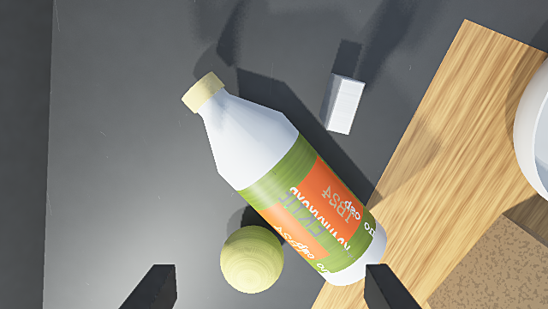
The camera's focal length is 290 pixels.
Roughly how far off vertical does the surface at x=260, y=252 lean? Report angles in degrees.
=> 39°
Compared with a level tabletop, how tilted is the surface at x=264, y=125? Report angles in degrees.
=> 52°
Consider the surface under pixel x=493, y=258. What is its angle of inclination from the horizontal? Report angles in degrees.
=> 90°
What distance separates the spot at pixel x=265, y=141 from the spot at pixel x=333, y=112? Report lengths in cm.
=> 4.9 centimetres
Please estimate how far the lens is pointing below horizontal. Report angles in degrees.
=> 71°
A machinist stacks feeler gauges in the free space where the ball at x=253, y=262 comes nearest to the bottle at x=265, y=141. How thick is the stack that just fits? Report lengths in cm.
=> 1.3 centimetres
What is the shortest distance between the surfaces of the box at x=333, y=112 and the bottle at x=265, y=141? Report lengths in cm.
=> 1.7 centimetres
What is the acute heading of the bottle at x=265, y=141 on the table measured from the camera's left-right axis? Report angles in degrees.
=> 48°
